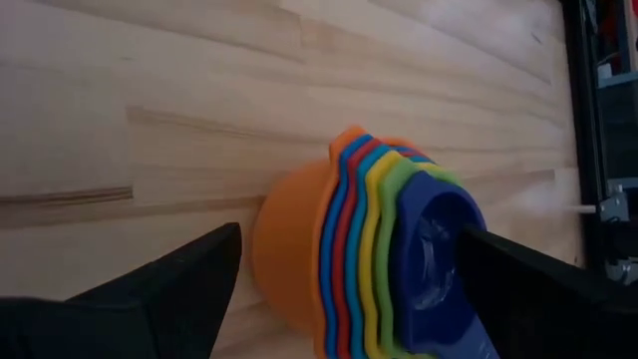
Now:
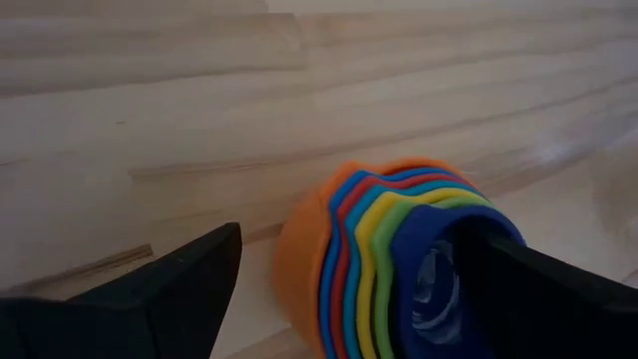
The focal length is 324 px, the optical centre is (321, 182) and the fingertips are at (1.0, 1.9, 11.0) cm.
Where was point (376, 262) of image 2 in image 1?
[382, 205]
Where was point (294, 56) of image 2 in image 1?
[294, 49]
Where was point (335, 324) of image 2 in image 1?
[336, 267]
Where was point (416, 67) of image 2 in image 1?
[391, 89]
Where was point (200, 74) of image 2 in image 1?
[210, 36]
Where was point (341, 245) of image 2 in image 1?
[348, 191]
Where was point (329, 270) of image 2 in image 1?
[334, 216]
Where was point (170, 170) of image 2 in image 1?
[169, 118]
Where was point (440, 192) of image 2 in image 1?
[430, 166]
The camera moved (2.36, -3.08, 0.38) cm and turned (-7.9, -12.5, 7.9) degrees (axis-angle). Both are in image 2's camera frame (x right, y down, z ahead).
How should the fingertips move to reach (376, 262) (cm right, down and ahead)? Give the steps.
Same point in image 1: (382, 205)
Lens distortion: small
With the camera's turn undone = (382, 205) rotated by (7.9, 12.5, -7.9) degrees = (459, 146)
Parallax in y = 146 − 262 = -116 px
Pixels from centre = 146 − 182 = -36 px
Depth = (focal length × move down − pixels from centre × move ahead) / parallax = (324 × (-3.08) − (-36) × 0.38) / (-116) = (-997.92 − (-13.68)) / (-116) = -984.24 / (-116) = 8.5 cm
Right of the camera = (x − centre x) × depth / focal length = (376 − 321) × 8.5 / 324 = 1.4 cm
Down from the camera = (y − centre y) × depth / focal length = (262 − 182) × 8.5 / 324 = 2.1 cm
From the fingertips = (right, down, depth) − fingertips = (1.4, 2.1, 8.5) − (1.0, 1.9, 11.0) = (0.4, 0.2, -2.5) cm
Is that point where the fingertips would close? yes
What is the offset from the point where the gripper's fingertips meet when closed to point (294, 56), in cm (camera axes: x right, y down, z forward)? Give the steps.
Same point in image 1: (294, 49)
Lens distortion: small
With the camera's turn undone = (294, 49) rotated by (7.9, 12.5, -7.9) degrees = (343, -6)
Parallax in y = -6 − 56 = -62 px
Pixels from centre = -6 − 182 = -188 px
Depth = (focal length × move down − pixels from centre × move ahead) / parallax = (324 × (-3.08) − (-188) × 0.38) / (-62) = (-997.92 − (-71.44)) / (-62) = -926.48 / (-62) = 14.9 cm
Right of the camera = (x − centre x) × depth / focal length = (294 − 321) × 14.9 / 324 = -1.2 cm
Down from the camera = (y − centre y) × depth / focal length = (56 − 182) × 14.9 / 324 = -5.8 cm
From the fingertips = (right, down, depth) − fingertips = (-1.2, -5.8, 14.9) − (1.0, 1.9, 11.0) = (-2.2, -7.7, 3.9) cm
Is that point where the fingertips would close? no
